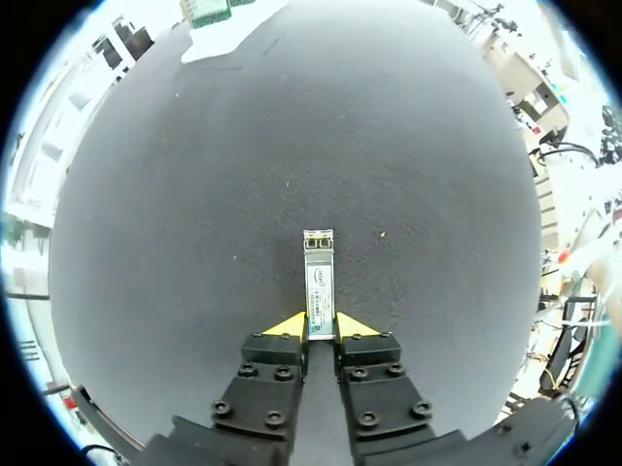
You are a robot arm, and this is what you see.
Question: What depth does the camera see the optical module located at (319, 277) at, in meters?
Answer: 0.099 m

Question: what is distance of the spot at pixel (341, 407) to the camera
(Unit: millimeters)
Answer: 95 mm

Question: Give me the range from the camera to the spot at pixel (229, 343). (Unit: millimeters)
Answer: 100 mm

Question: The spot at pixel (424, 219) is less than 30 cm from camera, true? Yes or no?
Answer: Yes

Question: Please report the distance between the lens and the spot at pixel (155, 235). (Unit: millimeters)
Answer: 108 mm

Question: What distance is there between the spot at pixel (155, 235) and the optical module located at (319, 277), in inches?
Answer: 4.5 in

